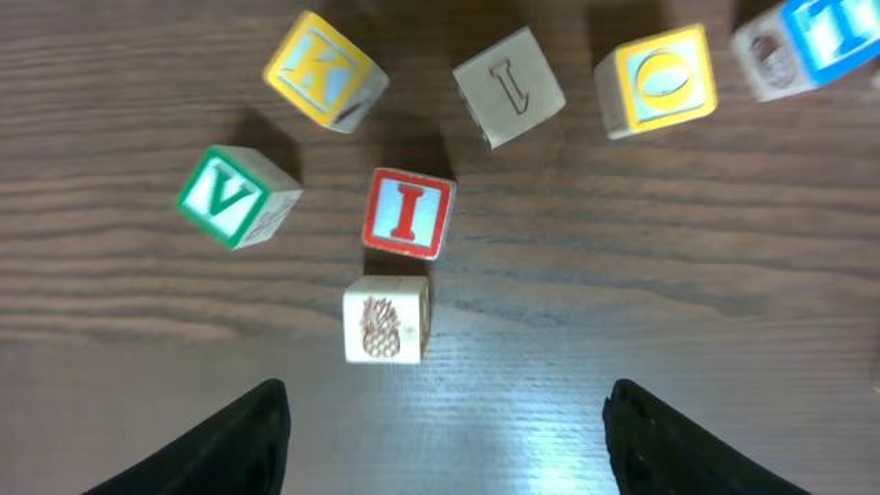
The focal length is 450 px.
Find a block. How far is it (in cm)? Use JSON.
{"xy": [509, 87], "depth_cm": 15.6}
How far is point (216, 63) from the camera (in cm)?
19.4
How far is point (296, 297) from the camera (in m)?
0.21
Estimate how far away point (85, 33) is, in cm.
19.7
